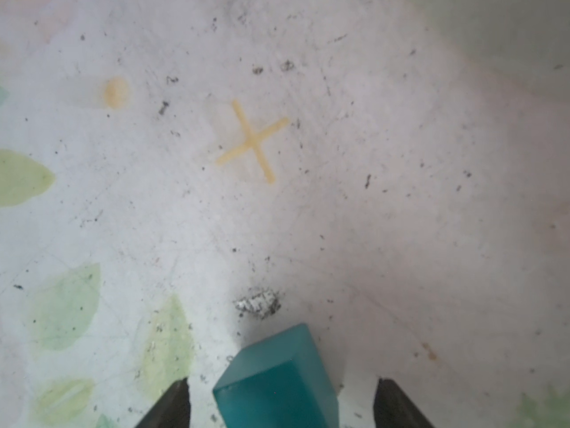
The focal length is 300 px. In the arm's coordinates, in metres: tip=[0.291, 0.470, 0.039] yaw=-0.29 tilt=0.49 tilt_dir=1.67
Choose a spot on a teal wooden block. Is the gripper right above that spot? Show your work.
Teal wooden block: at (274, 393)
Going straight down, the gripper lands at: (279, 398)
Gap right in the picture ≈ 0.000 m
Gap up in the picture ≈ 0.004 m
Picture right, in the arm's axes = (cos(yaw), sin(yaw)) = (cos(-0.29), sin(-0.29)) = (0.958, -0.286)
Picture up, in the arm's axes = (-sin(yaw), cos(yaw)) = (0.286, 0.958)
Move = gap right × picture right + gap up × picture up = 0.000 × (0.958, -0.286) + 0.004 × (0.286, 0.958) = (0.001, 0.004) m
New position = tip + move = (0.291, 0.470) + (0.001, 0.004) = (0.292, 0.474) m
Length of the move = √(0.001² + 0.004²) = 0.004 m
Lined up (within 0.02 m)? 0.004 < 0.02, so yes
